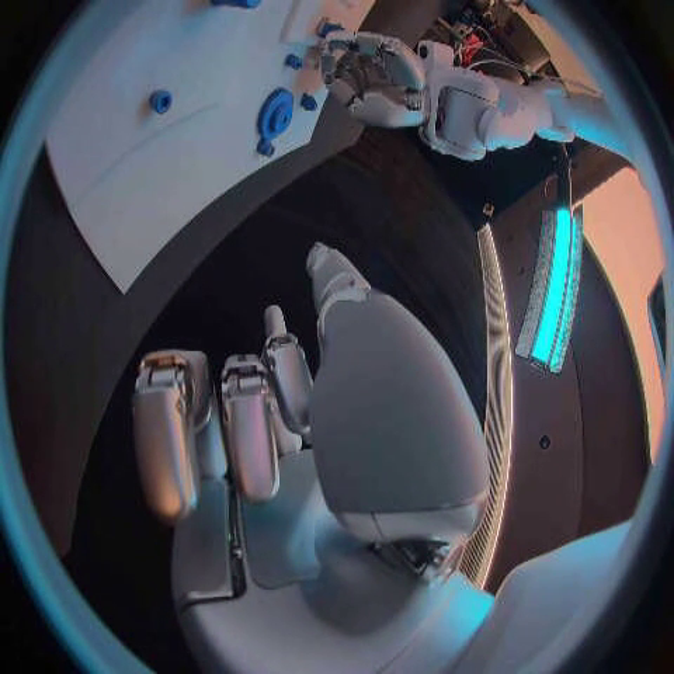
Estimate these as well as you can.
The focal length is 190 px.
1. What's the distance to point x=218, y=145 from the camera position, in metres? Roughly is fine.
0.14 metres
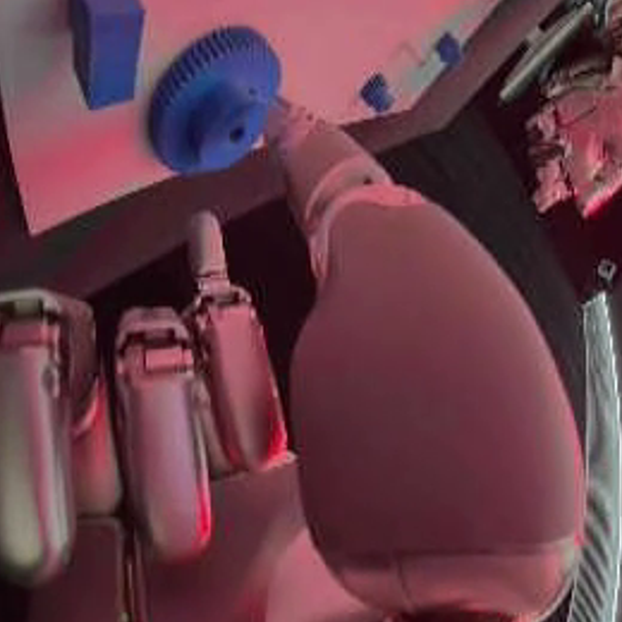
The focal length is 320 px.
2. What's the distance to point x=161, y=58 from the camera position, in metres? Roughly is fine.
0.09 metres
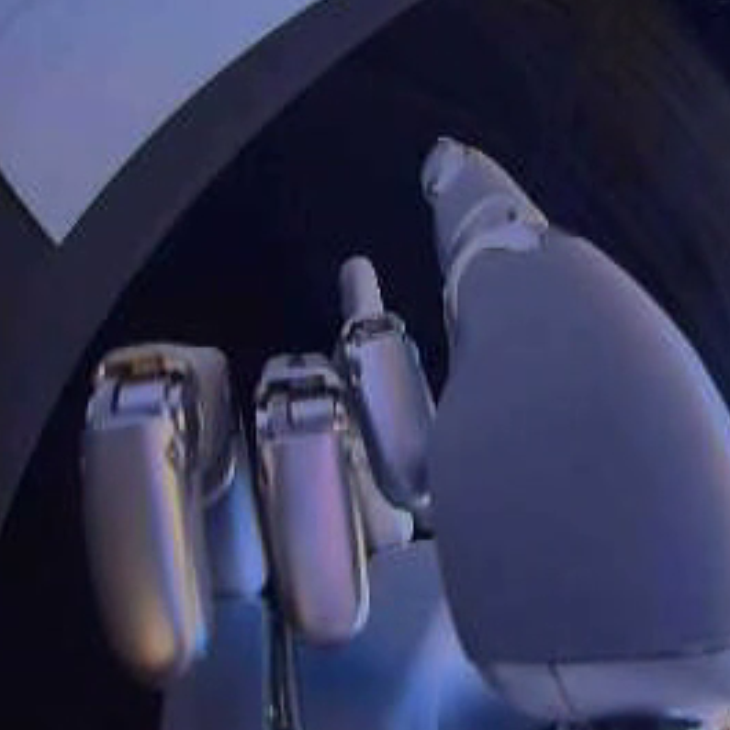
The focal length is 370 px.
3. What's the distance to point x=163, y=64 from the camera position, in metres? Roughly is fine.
0.17 metres
